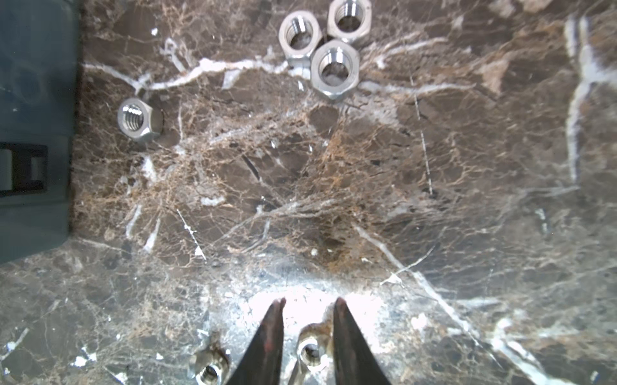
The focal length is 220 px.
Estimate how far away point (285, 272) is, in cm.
13.0
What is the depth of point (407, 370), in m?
0.124
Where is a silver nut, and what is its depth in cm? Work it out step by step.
Pixel: (140, 119)
Edges: (130, 137), (148, 104)
Size in the image = √((148 − 130)² + (137 − 104)²) = 38 px
Real size ≈ 2.1 cm
Depth = focal length × real size / size in the image = 220 × 2.1 / 38 = 12.2 cm
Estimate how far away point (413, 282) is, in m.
0.119
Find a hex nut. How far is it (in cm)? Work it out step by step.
Pixel: (335, 52)
Edges: (310, 70), (359, 70)
Size in the image = 359 − 310 = 49 px
Real size ≈ 2.3 cm
Depth = focal length × real size / size in the image = 220 × 2.3 / 49 = 10.3 cm
